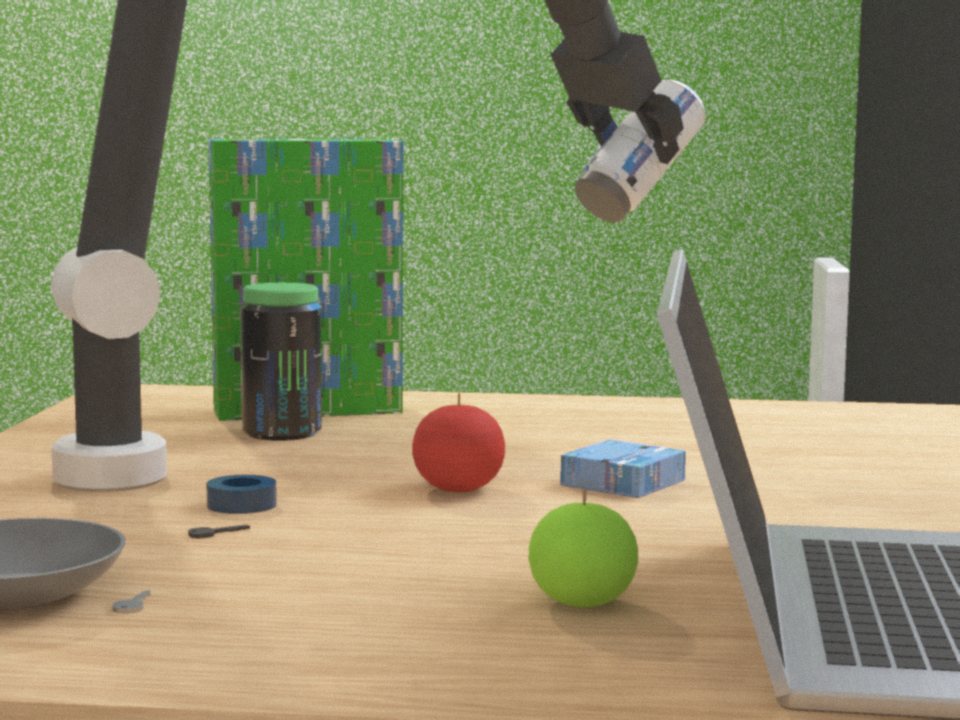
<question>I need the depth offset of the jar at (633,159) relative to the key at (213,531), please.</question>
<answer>roughly 0.33 m</answer>
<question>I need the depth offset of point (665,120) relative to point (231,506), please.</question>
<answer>roughly 0.22 m</answer>
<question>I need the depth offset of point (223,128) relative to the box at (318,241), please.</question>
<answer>roughly 2.65 m</answer>
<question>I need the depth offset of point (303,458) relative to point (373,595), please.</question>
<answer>roughly 0.40 m</answer>
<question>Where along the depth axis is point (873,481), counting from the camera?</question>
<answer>roughly 1.39 m</answer>
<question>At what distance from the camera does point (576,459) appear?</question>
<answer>roughly 1.35 m</answer>
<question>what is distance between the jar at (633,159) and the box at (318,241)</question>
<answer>roughly 0.33 m</answer>
